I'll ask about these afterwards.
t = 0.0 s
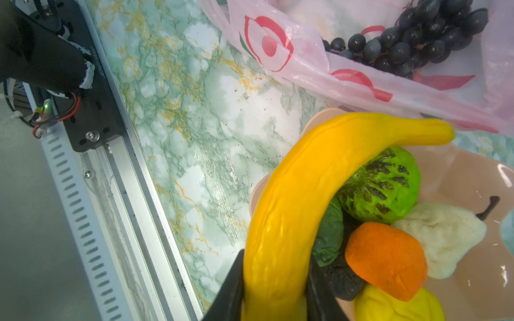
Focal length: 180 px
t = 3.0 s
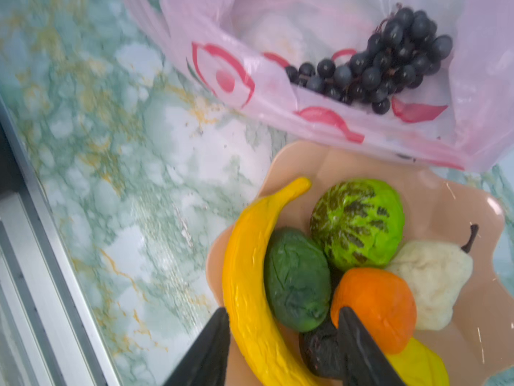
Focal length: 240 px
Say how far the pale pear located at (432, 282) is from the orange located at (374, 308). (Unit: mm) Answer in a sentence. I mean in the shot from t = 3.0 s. The 3D distance between the pale pear located at (432, 282) and the orange located at (374, 308) comes to 60 millimetres.
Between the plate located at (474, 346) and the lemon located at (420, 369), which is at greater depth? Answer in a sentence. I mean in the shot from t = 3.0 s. Comparing how far the plate located at (474, 346) and the lemon located at (420, 369) are from the camera, the farther is the plate.
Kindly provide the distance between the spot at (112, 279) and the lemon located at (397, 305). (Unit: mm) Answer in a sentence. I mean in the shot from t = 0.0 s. Measured point to point, the spot at (112, 279) and the lemon located at (397, 305) are 323 millimetres apart.
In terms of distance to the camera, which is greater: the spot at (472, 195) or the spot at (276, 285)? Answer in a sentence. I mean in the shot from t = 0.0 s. Out of the spot at (472, 195) and the spot at (276, 285), the one further from the camera is the spot at (472, 195).
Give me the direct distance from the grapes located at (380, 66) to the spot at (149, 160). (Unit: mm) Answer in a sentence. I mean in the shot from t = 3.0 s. distance from the grapes located at (380, 66) to the spot at (149, 160) is roughly 251 millimetres
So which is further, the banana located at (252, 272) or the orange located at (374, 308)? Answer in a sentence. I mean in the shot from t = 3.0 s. Of the banana located at (252, 272) and the orange located at (374, 308), the one farther from the camera is the banana.
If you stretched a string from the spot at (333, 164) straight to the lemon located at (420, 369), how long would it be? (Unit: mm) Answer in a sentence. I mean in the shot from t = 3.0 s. The Euclidean distance from the spot at (333, 164) to the lemon located at (420, 369) measures 155 millimetres.
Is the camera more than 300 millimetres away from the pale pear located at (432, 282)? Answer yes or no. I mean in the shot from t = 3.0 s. no
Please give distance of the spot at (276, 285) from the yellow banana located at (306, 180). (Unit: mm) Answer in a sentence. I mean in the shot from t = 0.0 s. The direct distance between the spot at (276, 285) and the yellow banana located at (306, 180) works out to 40 millimetres.
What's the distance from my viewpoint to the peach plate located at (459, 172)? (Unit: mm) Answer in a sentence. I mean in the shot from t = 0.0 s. Seen from the camera, the peach plate located at (459, 172) lies at a depth of 180 millimetres.
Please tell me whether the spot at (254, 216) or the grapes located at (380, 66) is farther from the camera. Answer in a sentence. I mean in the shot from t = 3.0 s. When the spot at (254, 216) and the grapes located at (380, 66) are compared by camera distance, the farther is the grapes located at (380, 66).
